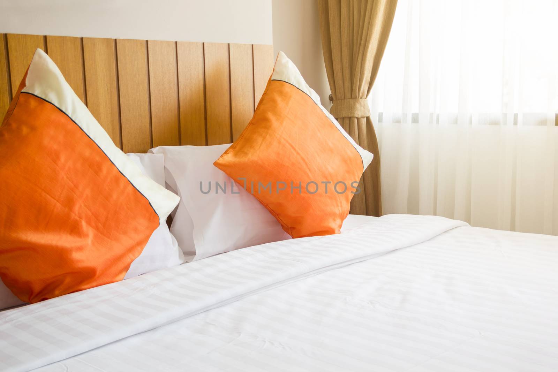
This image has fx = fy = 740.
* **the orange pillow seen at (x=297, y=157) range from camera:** 2184 millimeters
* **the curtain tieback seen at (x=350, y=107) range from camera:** 3175 millimeters
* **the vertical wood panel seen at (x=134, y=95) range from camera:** 2314 millimeters
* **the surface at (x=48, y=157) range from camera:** 1807 millimeters
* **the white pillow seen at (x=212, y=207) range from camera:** 2124 millimeters
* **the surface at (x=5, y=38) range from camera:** 2078 millimeters
